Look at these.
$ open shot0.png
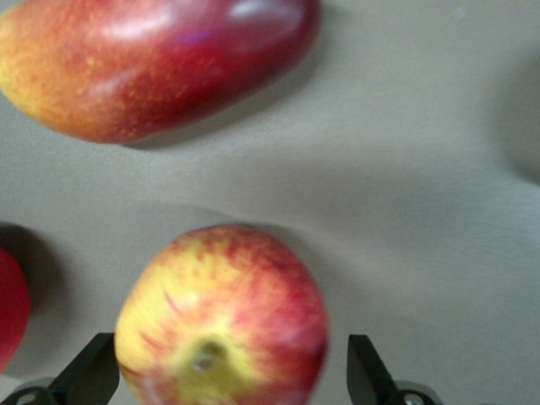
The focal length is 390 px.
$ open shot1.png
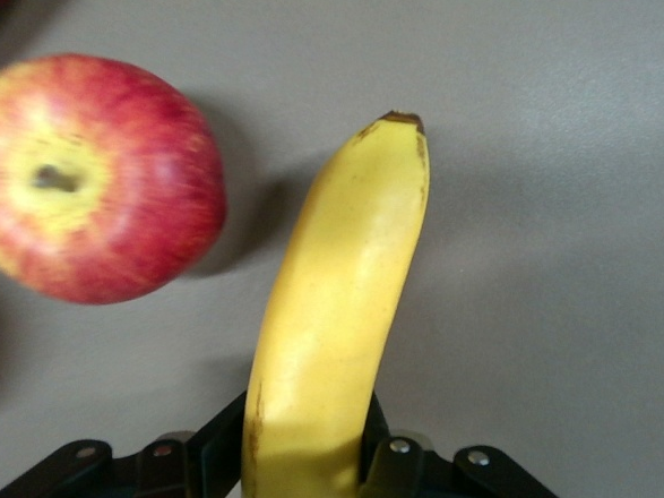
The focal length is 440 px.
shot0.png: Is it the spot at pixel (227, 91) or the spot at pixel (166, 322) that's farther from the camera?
The spot at pixel (227, 91)
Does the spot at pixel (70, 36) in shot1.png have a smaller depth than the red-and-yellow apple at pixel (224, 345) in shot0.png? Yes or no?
No
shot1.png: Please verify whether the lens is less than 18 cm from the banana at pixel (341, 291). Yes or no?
Yes
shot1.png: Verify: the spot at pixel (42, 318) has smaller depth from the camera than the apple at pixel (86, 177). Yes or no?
No
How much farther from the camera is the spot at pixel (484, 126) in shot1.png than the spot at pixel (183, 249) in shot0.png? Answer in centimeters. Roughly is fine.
5 cm
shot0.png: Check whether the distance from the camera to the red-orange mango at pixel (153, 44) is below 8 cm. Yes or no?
No
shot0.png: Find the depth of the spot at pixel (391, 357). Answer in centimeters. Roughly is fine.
18 cm
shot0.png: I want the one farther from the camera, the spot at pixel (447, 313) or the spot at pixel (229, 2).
The spot at pixel (447, 313)
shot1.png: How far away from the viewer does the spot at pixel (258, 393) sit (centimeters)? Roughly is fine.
13 cm
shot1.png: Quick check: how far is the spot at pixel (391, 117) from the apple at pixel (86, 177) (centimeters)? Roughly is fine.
9 cm
